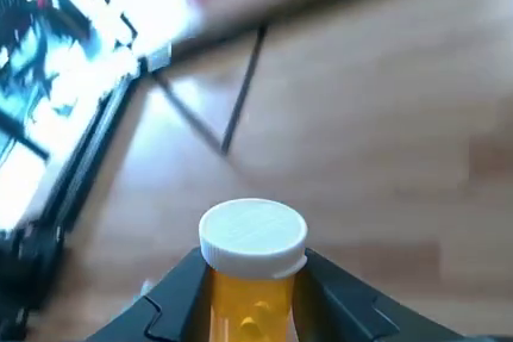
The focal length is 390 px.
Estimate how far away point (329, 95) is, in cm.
38.8
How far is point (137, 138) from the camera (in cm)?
57.1
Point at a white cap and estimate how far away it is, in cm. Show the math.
Pixel: (252, 229)
Edge pixels: (200, 238), (304, 238)
Apparent size = 304 - 200 = 104 px
Physical size ≈ 2.4 cm
Distance from the camera = focal length * physical size / apparent size = 390 * 2.4 / 104 = 9.0 cm
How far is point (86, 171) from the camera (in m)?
0.58
